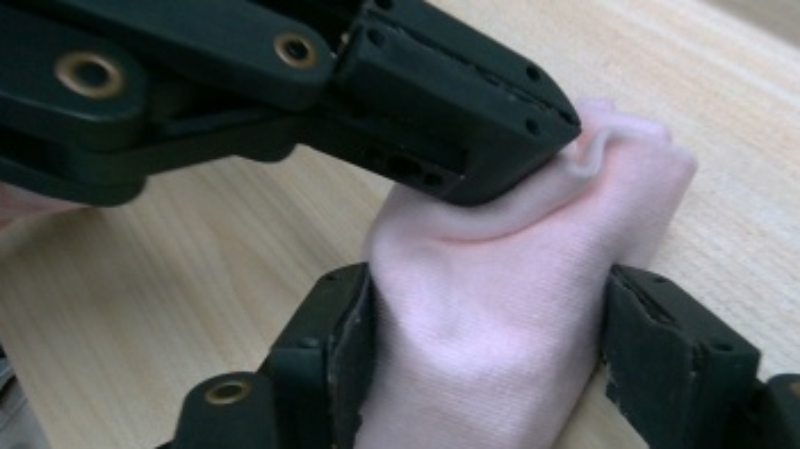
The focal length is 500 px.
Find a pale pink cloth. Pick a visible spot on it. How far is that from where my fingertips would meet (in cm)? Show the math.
Where the fingertips would meet: pixel (487, 302), depth ≈ 11.2 cm
Pale pink cloth: pixel (491, 270), depth ≈ 8.3 cm
Ahead = object depth - fingertip depth = 8.3 - 11.2 = -2.9 cm
Right of the fingertips ≈ -0.2 cm
Down from the fingertips ≈ -0.7 cm
Total distance = sqrt(ahead^2 + right^2 + down^2) = sqrt((-2.9)^2 + (-0.2)^2 + (-0.7)^2) = 3.0 cm
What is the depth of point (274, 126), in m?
0.065
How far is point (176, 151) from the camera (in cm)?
5.9
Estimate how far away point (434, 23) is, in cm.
7.4
